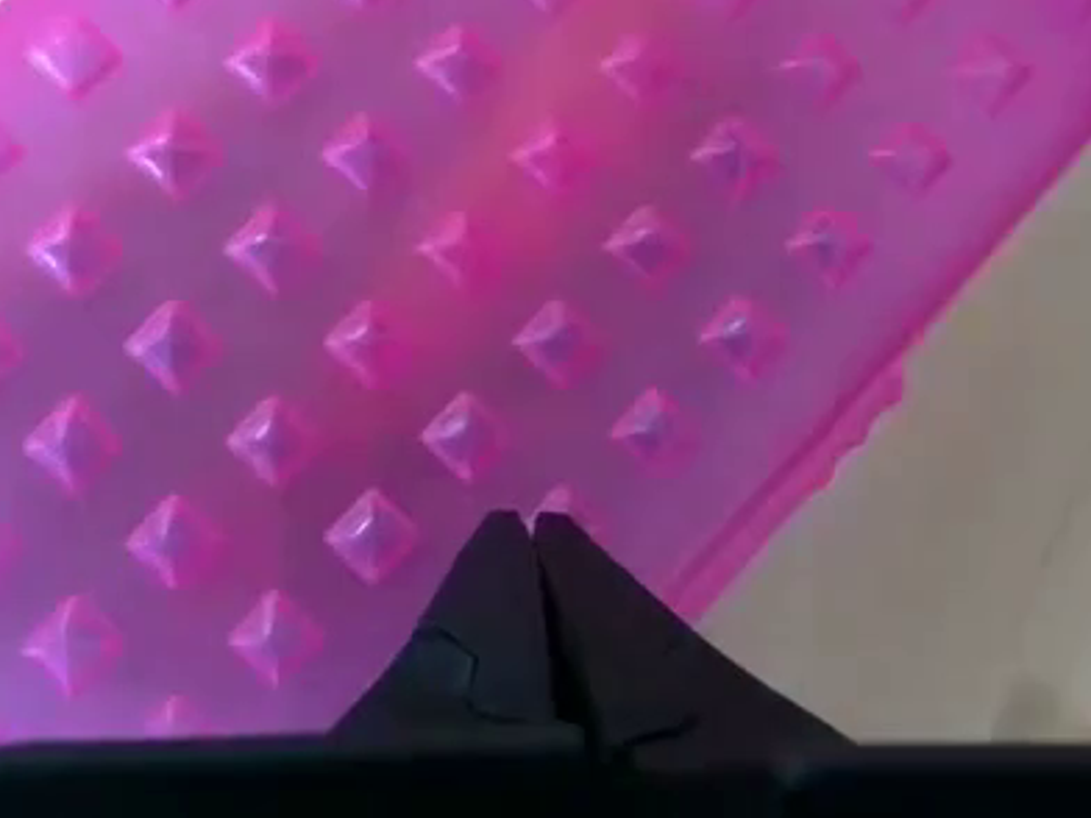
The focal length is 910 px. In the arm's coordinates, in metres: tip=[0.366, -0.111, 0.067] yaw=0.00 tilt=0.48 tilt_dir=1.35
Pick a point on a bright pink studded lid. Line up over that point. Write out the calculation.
Bright pink studded lid: at (399, 232)
Where the gripper would land: (537, 563)
Gap right in the picture ≈ -0.018 m
Gap up in the picture ≈ 0.042 m
Picture right, in the arm's axes = (cos(yaw), sin(yaw)) = (cos(0.00), sin(0.00)) = (1.000, 0.000)
Picture up, in the arm's axes = (-sin(yaw), cos(yaw)) = (0.000, 1.000)
Move = gap right * picture right + gap up * picture up = -0.018 * (1.000, 0.000) + 0.042 * (0.000, 1.000) = (-0.018, 0.042) m
New position = tip + move = (0.366, -0.111) + (-0.018, 0.042) = (0.348, -0.069) m
Distance to move = sqrt((-0.018)^2 + 0.042^2) = 0.046 m
Lined up to begin with (within 0.02 m)? 0.046 >= 0.02, so no
